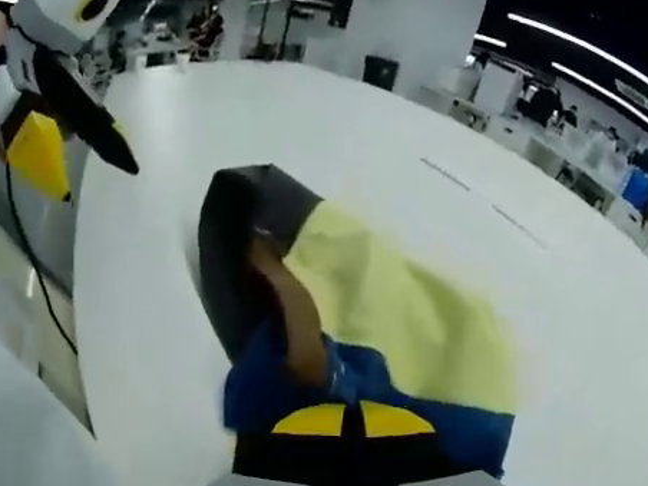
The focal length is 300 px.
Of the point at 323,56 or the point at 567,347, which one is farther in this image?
the point at 323,56

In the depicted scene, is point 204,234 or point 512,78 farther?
point 512,78

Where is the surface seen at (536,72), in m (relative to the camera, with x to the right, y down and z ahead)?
(4.423, -3.877, 4.608)

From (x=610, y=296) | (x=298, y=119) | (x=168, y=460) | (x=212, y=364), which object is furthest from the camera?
(x=298, y=119)

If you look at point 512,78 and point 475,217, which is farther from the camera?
point 512,78

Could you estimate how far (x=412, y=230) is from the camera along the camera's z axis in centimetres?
34.4

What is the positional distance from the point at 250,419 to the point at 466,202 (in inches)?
17.04

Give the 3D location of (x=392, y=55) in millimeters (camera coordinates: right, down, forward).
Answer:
(631, -1924, 2605)

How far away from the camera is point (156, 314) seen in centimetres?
19.8

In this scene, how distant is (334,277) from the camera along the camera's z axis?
0.668 ft

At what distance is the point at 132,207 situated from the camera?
11.67 inches

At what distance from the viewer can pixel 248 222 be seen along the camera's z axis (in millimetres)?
225

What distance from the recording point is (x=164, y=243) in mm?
260

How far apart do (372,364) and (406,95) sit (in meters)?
3.15

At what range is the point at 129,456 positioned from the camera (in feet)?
0.38

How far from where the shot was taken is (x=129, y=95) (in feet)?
2.50

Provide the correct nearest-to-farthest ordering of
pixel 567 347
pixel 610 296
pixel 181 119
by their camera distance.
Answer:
1. pixel 567 347
2. pixel 610 296
3. pixel 181 119

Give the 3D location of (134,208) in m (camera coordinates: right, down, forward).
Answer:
(-0.215, -0.043, 0.294)

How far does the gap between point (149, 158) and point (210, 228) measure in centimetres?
26.3

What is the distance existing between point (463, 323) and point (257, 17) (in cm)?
720.6

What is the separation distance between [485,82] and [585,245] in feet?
7.29

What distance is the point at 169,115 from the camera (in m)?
0.58

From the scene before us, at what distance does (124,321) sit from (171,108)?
0.63 meters
